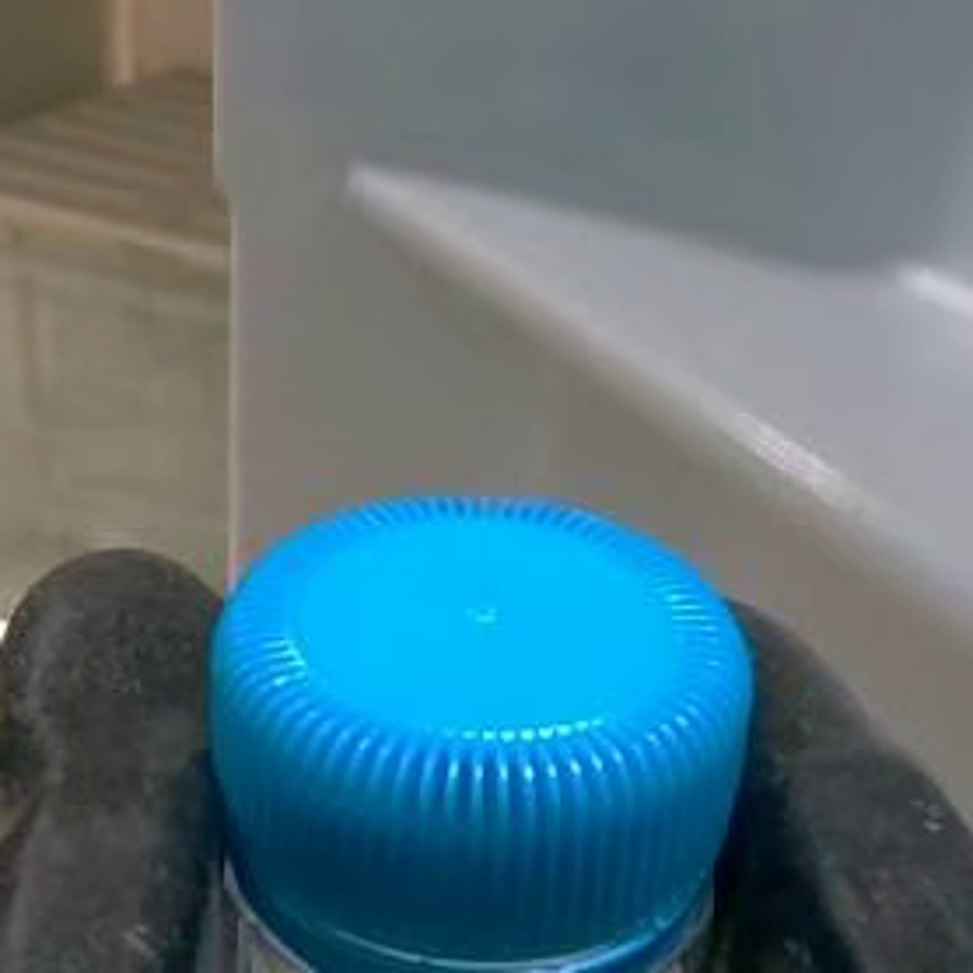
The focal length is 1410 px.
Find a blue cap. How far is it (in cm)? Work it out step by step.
Pixel: (477, 694)
Opposite edges: (215, 761), (743, 761)
Size in the image = 743 - 215 = 528 px
Actual size ≈ 2.7 cm
Depth = focal length × actual size / size in the image = 1410 × 2.7 / 528 = 7.2 cm
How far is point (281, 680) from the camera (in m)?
0.071
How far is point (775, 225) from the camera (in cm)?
26.7
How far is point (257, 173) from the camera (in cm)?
33.6
